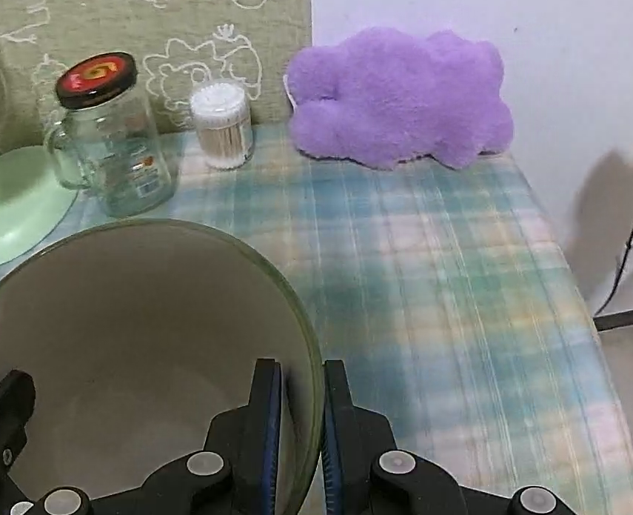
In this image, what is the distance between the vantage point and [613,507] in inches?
9.39

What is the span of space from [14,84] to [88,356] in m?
0.423

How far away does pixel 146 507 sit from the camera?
64 mm

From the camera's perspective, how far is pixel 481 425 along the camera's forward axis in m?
0.286

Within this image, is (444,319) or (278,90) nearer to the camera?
(444,319)

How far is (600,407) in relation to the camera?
0.943ft

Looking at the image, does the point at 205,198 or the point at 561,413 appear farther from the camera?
the point at 205,198

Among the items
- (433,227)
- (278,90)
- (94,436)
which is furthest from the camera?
(278,90)

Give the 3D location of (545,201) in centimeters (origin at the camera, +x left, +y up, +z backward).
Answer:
(-36.2, 8.7, -65.3)

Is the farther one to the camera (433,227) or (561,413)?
(433,227)

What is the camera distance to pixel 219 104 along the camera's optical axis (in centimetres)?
39.4

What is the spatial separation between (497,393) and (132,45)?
0.457 meters

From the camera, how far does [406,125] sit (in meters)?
0.401

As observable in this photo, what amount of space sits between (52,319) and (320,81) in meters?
0.340

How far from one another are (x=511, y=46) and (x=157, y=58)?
0.385 m

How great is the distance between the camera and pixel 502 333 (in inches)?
12.97

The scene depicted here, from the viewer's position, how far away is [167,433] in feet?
0.520

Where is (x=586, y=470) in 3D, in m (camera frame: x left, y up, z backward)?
(-0.195, -0.151, -0.259)

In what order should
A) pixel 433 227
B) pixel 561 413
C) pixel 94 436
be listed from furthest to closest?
pixel 433 227
pixel 561 413
pixel 94 436

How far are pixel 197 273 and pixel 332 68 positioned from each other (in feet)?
1.054

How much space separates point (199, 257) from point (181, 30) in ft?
1.164

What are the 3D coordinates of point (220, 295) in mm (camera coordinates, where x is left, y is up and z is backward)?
(31, -12, -144)

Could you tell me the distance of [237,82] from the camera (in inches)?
17.94
